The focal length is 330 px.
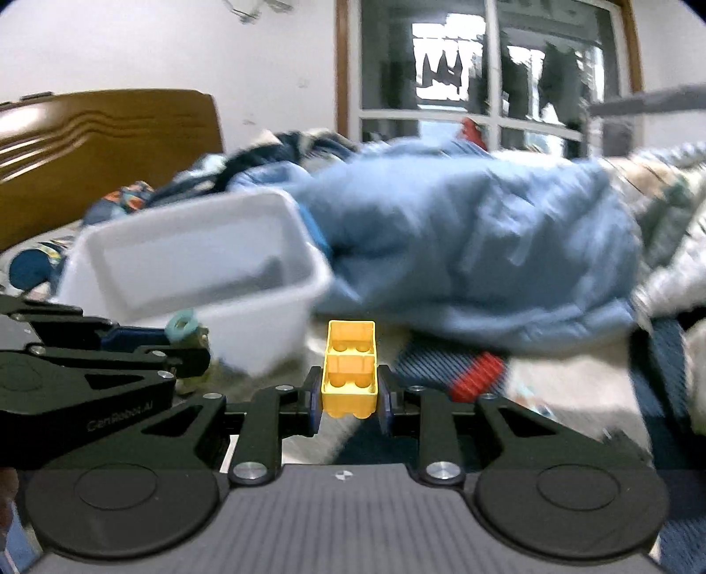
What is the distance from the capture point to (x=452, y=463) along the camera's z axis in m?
0.06

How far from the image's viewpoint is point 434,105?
2219mm

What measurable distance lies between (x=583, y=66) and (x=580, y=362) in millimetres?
2898

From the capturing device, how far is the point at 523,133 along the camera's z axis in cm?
212.2

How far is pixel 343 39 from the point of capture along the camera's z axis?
6.228 ft

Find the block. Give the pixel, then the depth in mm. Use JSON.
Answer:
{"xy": [351, 369], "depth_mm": 131}

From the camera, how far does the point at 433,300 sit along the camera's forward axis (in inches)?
14.95

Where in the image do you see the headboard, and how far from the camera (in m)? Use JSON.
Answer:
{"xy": [102, 141], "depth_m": 0.994}

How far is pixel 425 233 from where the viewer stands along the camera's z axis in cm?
33.2

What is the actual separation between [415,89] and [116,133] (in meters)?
2.13

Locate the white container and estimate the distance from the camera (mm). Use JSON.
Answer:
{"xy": [185, 265], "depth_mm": 394}

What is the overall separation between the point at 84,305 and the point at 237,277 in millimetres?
217

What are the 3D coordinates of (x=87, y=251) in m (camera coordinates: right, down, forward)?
(-0.310, -0.054, 0.298)

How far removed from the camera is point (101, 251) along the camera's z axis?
320mm

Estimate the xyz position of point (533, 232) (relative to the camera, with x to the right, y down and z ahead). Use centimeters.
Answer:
(21.4, -7.4, 33.3)

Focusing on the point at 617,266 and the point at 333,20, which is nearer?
the point at 617,266

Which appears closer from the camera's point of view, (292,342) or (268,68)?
(292,342)

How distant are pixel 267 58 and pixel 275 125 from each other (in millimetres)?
557

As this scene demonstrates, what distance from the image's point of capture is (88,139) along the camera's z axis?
930mm

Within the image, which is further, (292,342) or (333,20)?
(333,20)

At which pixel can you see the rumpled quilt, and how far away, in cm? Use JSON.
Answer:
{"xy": [463, 247], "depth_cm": 35.5}
